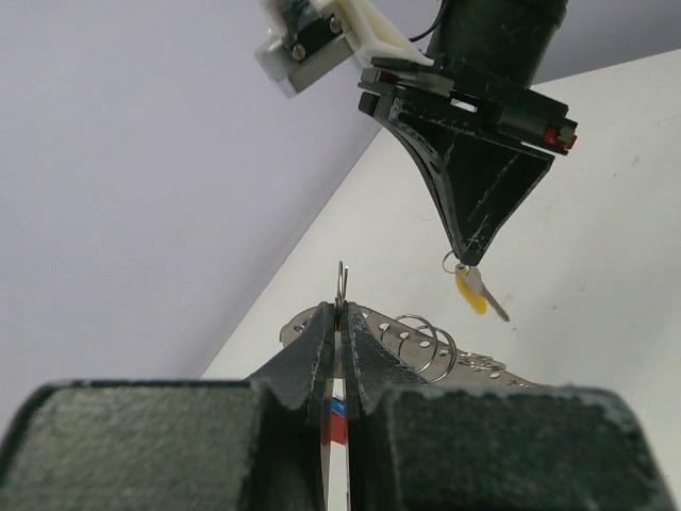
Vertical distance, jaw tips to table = 11in.
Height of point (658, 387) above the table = 0in.
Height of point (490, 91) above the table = 11in.
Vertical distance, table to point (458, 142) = 10in.
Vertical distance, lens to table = 14in.
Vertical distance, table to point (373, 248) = 0in.
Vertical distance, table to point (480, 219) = 8in.
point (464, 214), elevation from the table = 8in.
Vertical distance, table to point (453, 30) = 12in.
